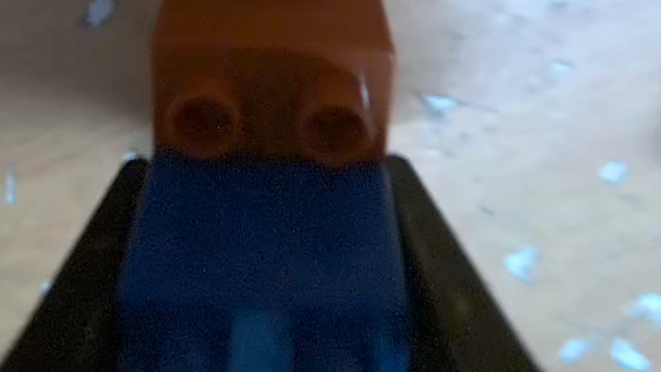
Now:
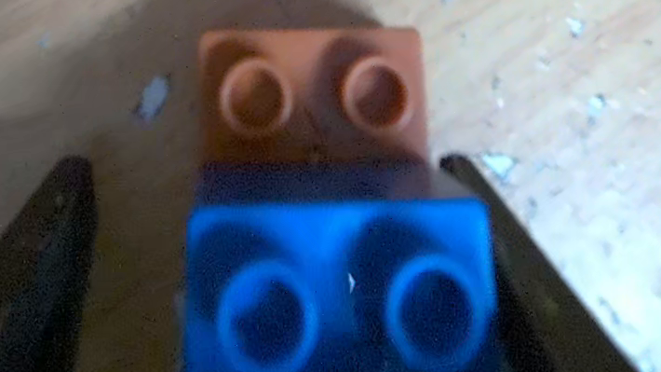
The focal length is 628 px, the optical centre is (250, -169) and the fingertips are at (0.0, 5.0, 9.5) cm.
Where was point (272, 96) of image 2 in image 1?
[220, 120]
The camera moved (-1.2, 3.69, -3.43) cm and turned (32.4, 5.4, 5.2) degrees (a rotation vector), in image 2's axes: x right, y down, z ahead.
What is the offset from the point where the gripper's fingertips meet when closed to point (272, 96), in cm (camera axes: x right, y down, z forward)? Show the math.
Same point in image 1: (220, 120)
Lens distortion: small
Without the rotation = (220, 120) rotated by (-32.4, -5.4, -5.2) degrees = (186, 817)
Parallax in y = 817 - 96 = 721 px
Pixels from centre = 817 - (-169) = 986 px
Depth = (focal length * move down - pixels from centre * move ahead) / parallax = (628 * 3.69 - 986 * (-3.43)) / 721 = (2317.32 - (-3381.98)) / 721 = 5699.3 / 721 = 7.9 cm
Right of the camera ≈ 0.3 cm
Down from the camera ≈ 3.1 cm
From the fingertips = (right, down, depth) - fingertips = (0.3, 3.1, 7.9) - (0.0, 5.0, 9.5) = (0.3, -1.9, -1.6) cm
Between the fingers? no
